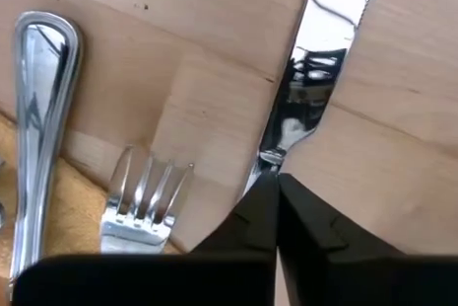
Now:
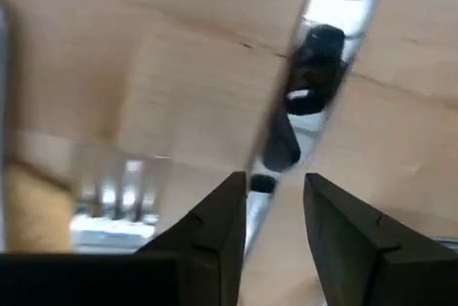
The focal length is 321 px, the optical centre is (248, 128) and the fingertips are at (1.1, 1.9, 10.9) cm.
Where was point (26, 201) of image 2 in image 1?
[65, 193]
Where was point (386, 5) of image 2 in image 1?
[389, 57]
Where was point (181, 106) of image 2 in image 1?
[207, 124]
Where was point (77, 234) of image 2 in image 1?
[103, 227]
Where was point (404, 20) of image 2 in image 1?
[404, 71]
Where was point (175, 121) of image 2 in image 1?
[201, 137]
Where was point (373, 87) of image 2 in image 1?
[373, 126]
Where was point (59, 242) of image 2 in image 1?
[87, 233]
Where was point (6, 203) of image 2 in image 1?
[49, 193]
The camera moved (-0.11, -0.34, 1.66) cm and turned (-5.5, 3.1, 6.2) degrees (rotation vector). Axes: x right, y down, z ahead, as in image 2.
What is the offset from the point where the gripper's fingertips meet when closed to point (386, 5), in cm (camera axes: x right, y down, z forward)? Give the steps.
Match in image 1: (389, 57)
Lens distortion: small
Corrected for the turn = (389, 57) rotated by (5.5, -3.1, -6.2) degrees = (362, 12)
Disparity in x = 362 - 386 = -24 px
Pixels from centre = 362 - 248 = 114 px
Depth = (focal length · move right - pixels from centre · move ahead) / disparity = (321 · (-0.11) - 114 · 1.66) / (-24) = (-35.31 - 189.24) / (-24) = -224.55 / (-24) = 9.4 cm
Right of the camera = (x - centre x) · depth / focal length = (386 - 248) · 9.4 / 321 = 4.0 cm
Down from the camera = (y - centre y) · depth / focal length = (5 - 128) · 9.4 / 321 = -3.6 cm
From the fingertips = (right, down, depth) - fingertips = (4.0, -3.6, 9.4) - (1.1, 1.9, 10.9) = (2.9, -5.5, -1.5) cm
Between the fingers? no
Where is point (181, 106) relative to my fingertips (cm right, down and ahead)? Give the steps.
Match in image 1: (207, 124)
Lens distortion: small
Corrected for the turn = (207, 124) rotated by (5.5, -3.1, -6.2) degrees = (187, 98)
Disparity in y = 98 - 106 = -8 px, too small to triangulate
Estimated depth ≈ 10.3 cm
Right of the camera = (x - centre x) · depth / focal length = (181 - 248) · 10.3 / 321 = -2.1 cm
Down from the camera = (y - centre y) · depth / focal length = (106 - 128) · 10.3 / 321 = -0.7 cm
From the fingertips = (right, down, depth) - fingertips = (-2.1, -0.7, 10.3) - (1.1, 1.9, 10.9) = (-3.2, -2.6, -0.6) cm
Between the fingers? no
